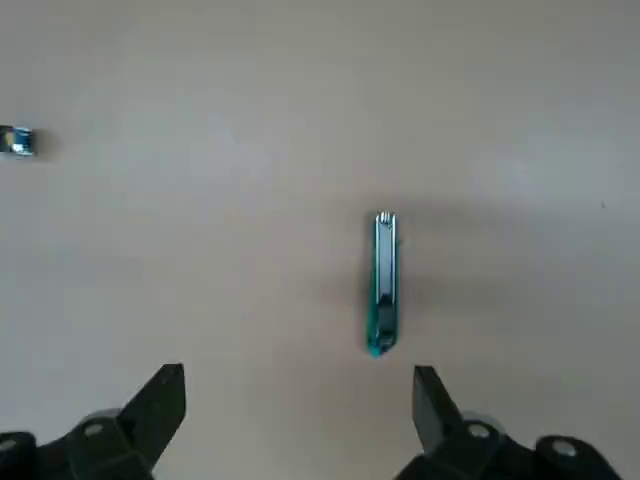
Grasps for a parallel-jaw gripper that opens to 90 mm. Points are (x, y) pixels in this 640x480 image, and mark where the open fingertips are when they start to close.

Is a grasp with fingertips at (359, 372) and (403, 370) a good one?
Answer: No

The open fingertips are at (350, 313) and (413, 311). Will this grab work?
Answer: Yes

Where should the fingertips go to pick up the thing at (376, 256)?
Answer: [[360, 286], [405, 285]]

